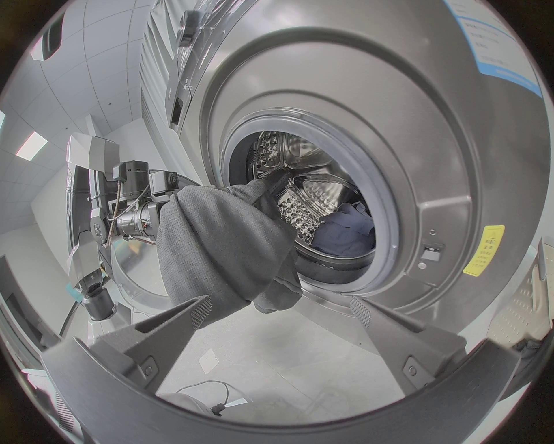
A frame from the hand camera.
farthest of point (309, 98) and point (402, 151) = point (309, 98)
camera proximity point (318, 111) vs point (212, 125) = point (318, 111)
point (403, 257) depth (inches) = 4.9
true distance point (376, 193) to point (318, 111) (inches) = 3.3
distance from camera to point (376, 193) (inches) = 4.4
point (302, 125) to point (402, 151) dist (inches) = 3.3
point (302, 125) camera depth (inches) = 4.7
